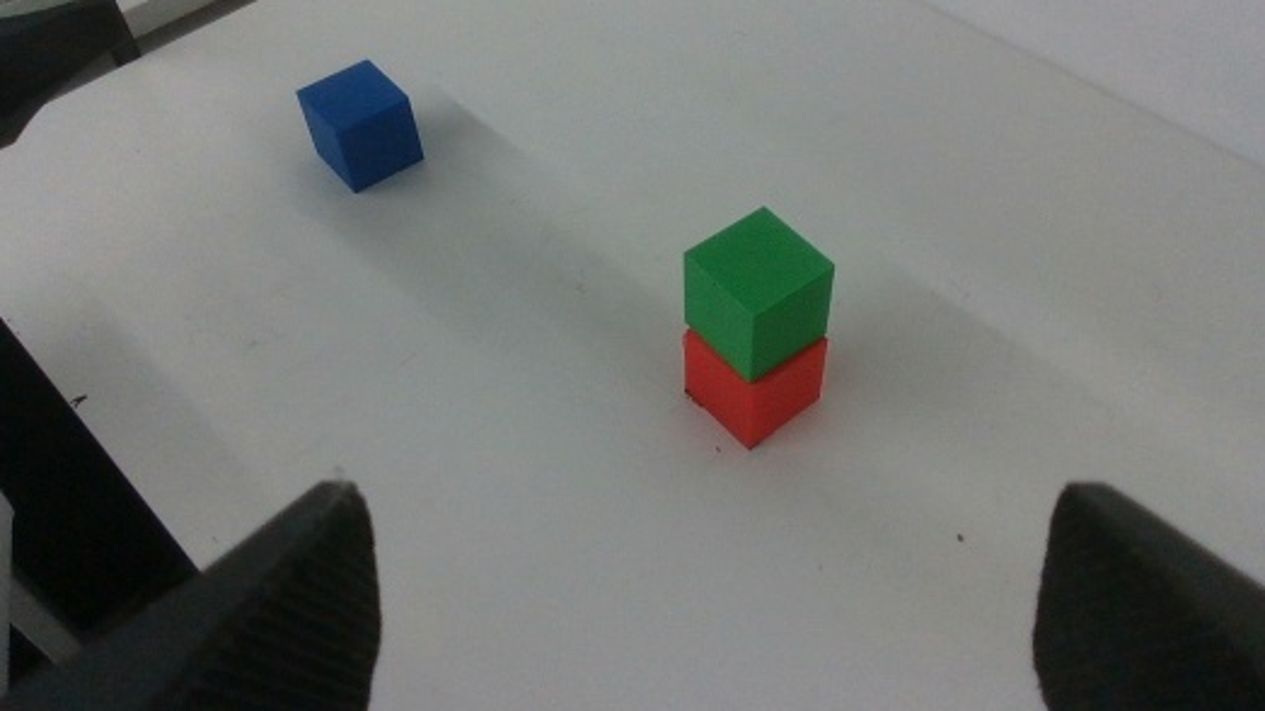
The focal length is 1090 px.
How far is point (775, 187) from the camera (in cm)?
67.1
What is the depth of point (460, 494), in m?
0.54
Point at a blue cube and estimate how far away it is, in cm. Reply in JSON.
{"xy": [361, 124], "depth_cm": 65.0}
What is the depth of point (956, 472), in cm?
53.9
